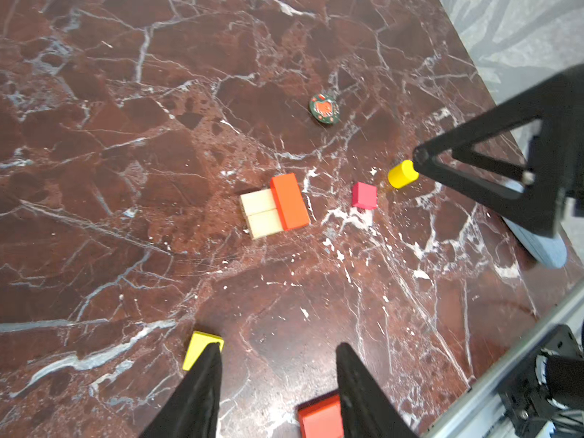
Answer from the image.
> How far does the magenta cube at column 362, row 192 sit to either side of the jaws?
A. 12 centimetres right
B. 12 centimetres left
A.
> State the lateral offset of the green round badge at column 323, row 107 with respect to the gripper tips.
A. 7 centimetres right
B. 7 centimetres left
A.
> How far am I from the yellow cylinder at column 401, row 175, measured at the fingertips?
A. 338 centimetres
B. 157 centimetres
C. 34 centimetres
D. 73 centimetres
C.
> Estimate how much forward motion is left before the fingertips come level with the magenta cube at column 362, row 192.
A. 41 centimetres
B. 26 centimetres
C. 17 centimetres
B.
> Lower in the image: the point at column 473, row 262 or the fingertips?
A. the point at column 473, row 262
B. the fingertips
B.
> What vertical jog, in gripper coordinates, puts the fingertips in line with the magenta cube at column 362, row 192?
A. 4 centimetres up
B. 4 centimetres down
B.
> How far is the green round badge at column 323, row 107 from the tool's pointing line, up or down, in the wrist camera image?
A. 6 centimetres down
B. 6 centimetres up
B.
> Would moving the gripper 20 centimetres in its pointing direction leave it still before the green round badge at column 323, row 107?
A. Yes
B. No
A.
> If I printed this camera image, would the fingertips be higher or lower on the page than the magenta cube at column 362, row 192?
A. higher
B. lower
B.
